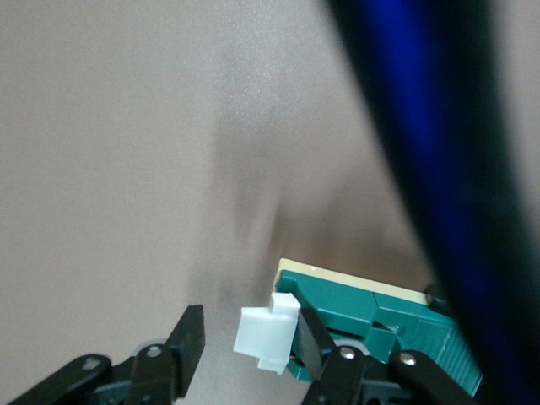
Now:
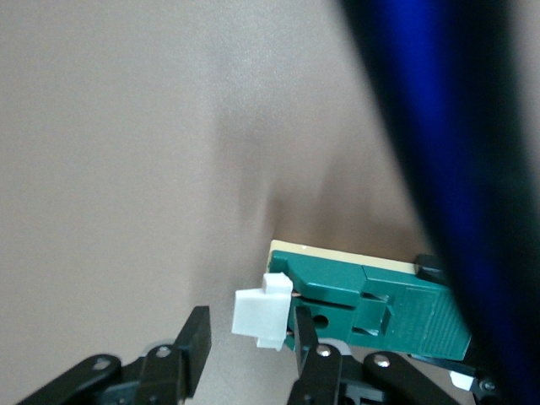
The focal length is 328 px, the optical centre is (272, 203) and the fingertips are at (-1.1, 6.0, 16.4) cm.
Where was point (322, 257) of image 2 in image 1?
[332, 281]
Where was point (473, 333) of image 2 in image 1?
[483, 370]
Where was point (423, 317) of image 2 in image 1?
[433, 352]
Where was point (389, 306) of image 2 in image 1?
[399, 338]
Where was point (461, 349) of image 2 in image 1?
[472, 386]
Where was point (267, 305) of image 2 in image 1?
[273, 326]
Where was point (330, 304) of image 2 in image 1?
[338, 332]
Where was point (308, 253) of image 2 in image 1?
[317, 275]
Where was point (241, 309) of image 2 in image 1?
[246, 327]
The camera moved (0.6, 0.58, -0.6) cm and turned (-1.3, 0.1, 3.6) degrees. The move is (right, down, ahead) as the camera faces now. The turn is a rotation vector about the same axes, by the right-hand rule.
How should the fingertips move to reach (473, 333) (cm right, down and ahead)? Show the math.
In image 1: (483, 370)
Lens distortion: small
Without the rotation = (483, 370) rotated by (1.3, -0.1, -3.6) degrees = (490, 347)
Parallax in x = 490 - 473 = 17 px
Pixels from centre = 490 - 272 = 218 px
Depth = (focal length × move right - pixels from centre × move ahead) / parallax = (328 × 0.6 - 218 × (-0.6)) / 17 = (196.8 - (-130.8)) / 17 = 327.6 / 17 = 19.3 cm
Right of the camera ≈ 12.0 cm
Down from the camera ≈ 7.8 cm
From the fingertips = (right, down, depth) - fingertips = (12.0, 7.8, 19.3) - (-1.1, 6.0, 16.4) = (13.1, 1.8, 2.9) cm
Would the fingertips close on that exact spot? no
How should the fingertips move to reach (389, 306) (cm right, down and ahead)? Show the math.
In image 1: (399, 338)
Lens distortion: small
Without the rotation = (399, 338) rotated by (1.3, -0.1, -3.6) degrees = (405, 321)
Parallax in x = 405 - 389 = 16 px
Pixels from centre = 405 - 272 = 133 px
Depth = (focal length × move right - pixels from centre × move ahead) / parallax = (328 × 0.6 - 133 × (-0.6)) / 16 = (196.8 - (-79.8)) / 16 = 276.6 / 16 = 17.3 cm
Right of the camera = (x - centre x) × depth / focal length = (389 - 272) × 17.3 / 328 = 6.2 cm
Down from the camera = (y - centre y) × depth / focal length = (306 - 203) × 17.3 / 328 = 5.4 cm
From the fingertips = (right, down, depth) - fingertips = (6.2, 5.4, 17.3) - (-1.1, 6.0, 16.4) = (7.3, -0.6, 0.9) cm
Would the fingertips close on that exact spot? no
